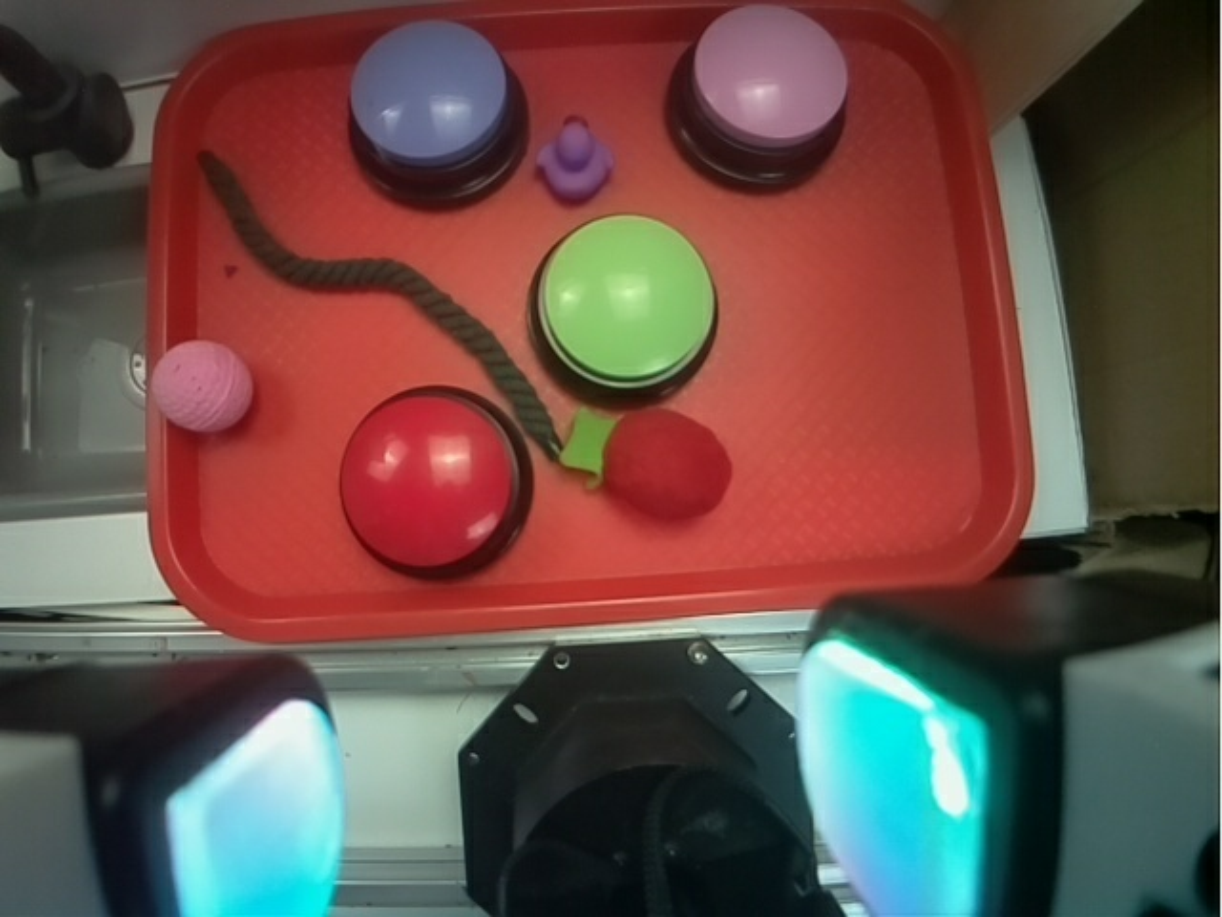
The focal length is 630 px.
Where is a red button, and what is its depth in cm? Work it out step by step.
Pixel: (434, 476)
Edge pixels: (340, 482), (531, 482)
Span in the image = 531 - 340 = 191 px
Real span ≈ 7.9 cm
Distance from the camera = focal length * real span / span in the image = 630 * 7.9 / 191 = 26.1 cm
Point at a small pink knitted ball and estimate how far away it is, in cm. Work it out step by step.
Pixel: (203, 388)
Edge pixels: (149, 386), (252, 386)
Span in the image = 252 - 149 = 103 px
Real span ≈ 4.2 cm
Distance from the camera = focal length * real span / span in the image = 630 * 4.2 / 103 = 25.7 cm
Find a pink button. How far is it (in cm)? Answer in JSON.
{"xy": [768, 81], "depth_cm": 27.4}
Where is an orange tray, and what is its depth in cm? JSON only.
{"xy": [860, 383], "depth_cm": 29.7}
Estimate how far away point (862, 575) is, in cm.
28.6
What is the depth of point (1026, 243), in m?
0.304
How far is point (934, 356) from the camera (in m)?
0.298
